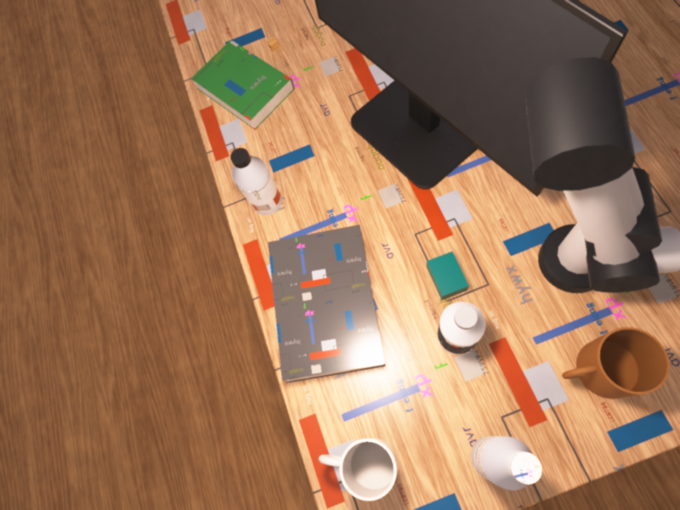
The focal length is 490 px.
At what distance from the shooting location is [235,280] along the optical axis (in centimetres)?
172.1

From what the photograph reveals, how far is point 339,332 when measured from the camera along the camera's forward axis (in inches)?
30.77

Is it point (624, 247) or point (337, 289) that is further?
point (337, 289)

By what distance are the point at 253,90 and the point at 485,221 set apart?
516 millimetres

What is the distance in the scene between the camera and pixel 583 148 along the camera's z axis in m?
0.409

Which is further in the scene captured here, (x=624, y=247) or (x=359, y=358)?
(x=359, y=358)

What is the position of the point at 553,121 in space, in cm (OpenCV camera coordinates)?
(18.7, -11.7, 43.0)

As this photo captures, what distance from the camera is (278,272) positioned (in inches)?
32.71

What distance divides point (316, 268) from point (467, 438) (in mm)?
354

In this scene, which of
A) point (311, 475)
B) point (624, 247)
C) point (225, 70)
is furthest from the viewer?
point (225, 70)

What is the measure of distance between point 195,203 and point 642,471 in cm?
166.6

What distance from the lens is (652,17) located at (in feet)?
3.093

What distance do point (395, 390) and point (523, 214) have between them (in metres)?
0.369

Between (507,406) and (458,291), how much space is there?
188mm

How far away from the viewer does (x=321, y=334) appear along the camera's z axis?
2.574 ft

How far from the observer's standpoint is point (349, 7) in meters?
0.802

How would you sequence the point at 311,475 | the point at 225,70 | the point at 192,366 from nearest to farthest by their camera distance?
the point at 311,475 → the point at 225,70 → the point at 192,366

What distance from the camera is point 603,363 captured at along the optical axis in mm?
742

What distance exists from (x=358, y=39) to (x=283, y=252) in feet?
1.290

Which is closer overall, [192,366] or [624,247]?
[624,247]

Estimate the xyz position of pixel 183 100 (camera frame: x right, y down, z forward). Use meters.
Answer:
(-0.648, -0.637, 2.026)

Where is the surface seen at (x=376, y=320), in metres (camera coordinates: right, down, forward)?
(0.057, 0.105, 0.780)

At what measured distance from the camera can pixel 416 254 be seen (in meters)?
0.844
